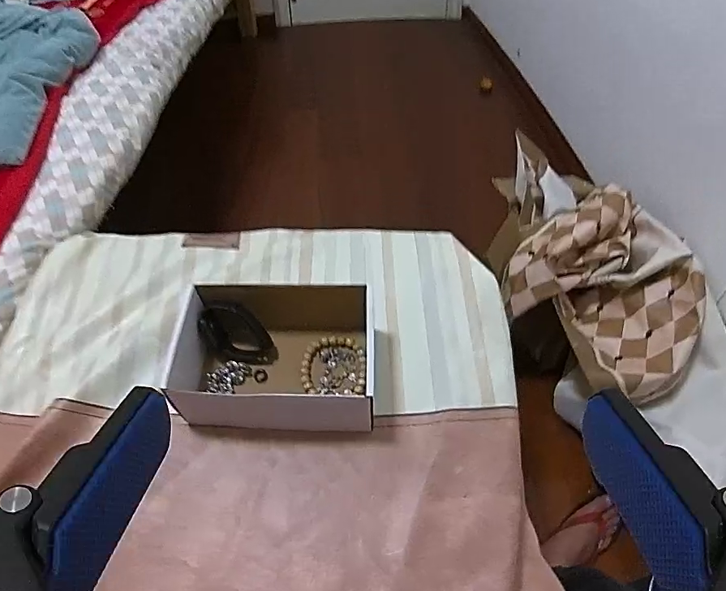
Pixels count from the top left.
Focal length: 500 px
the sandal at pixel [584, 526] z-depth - 70.8 cm
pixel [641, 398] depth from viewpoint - 71.3 cm
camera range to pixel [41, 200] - 65.0 cm
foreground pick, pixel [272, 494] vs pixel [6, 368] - Pixel [272, 494]
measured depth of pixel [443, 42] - 204.3 cm
